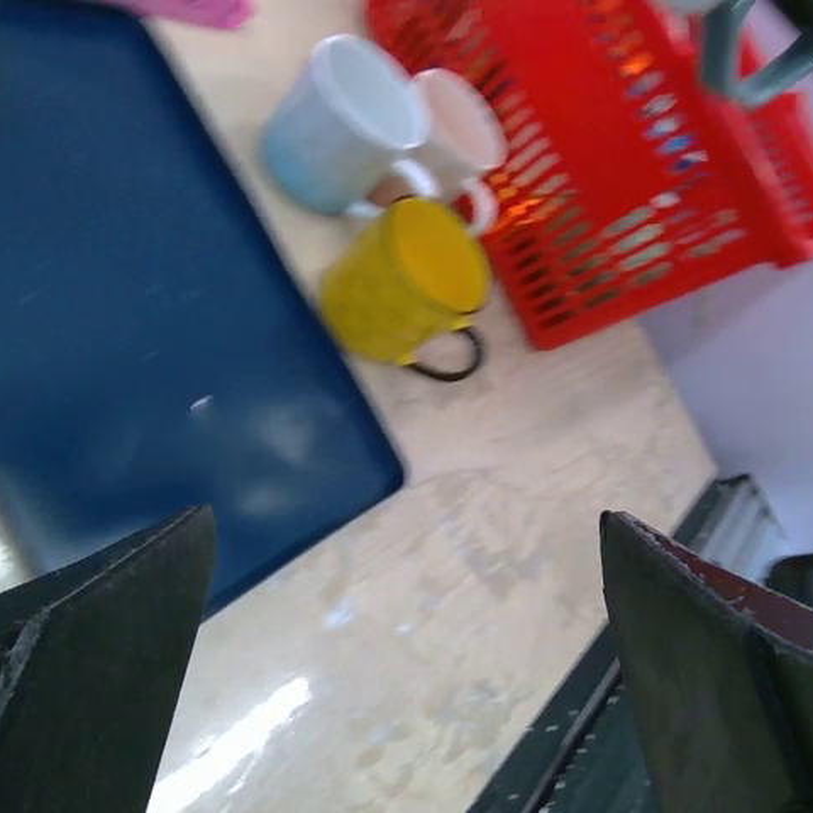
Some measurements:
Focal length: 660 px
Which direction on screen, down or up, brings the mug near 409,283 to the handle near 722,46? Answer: up
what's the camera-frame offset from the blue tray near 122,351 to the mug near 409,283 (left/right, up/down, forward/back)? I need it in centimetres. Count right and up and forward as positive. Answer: (15.0, 4.5, 4.9)
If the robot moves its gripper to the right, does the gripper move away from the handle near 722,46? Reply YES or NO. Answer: NO
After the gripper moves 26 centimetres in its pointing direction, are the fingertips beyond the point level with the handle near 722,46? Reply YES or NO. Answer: YES
